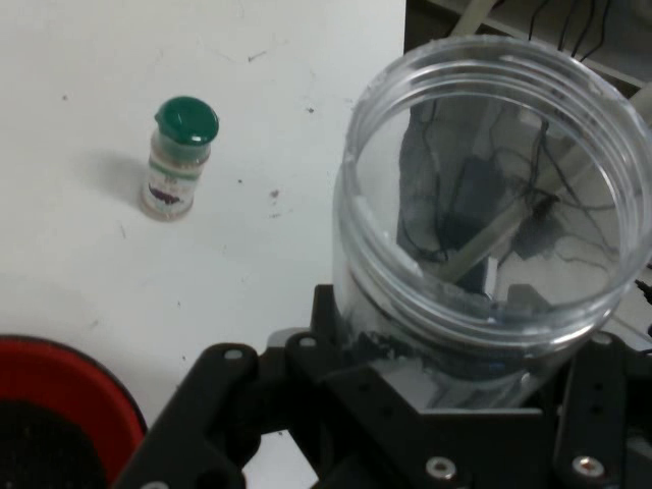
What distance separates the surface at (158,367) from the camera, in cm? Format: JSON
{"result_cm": 40.9}
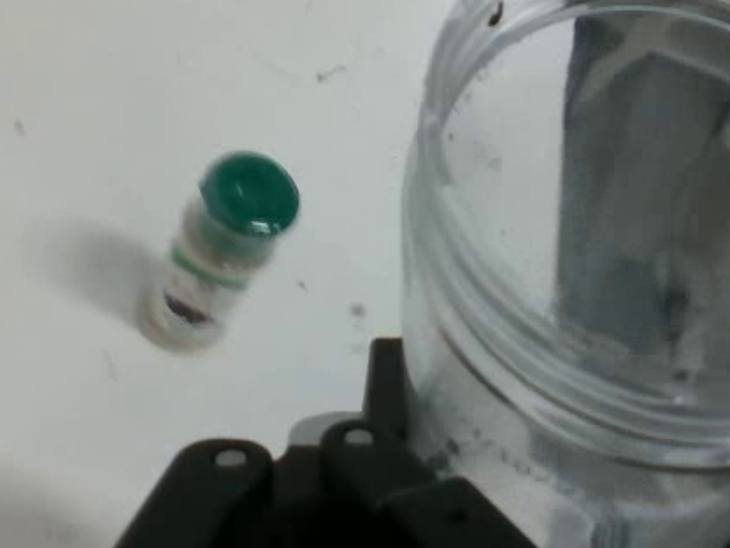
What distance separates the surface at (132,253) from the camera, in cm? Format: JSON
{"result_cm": 48.0}
